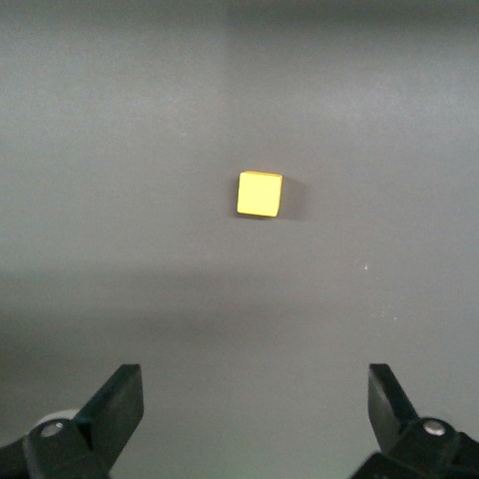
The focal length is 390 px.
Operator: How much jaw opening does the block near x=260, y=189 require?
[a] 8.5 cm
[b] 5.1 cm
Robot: b
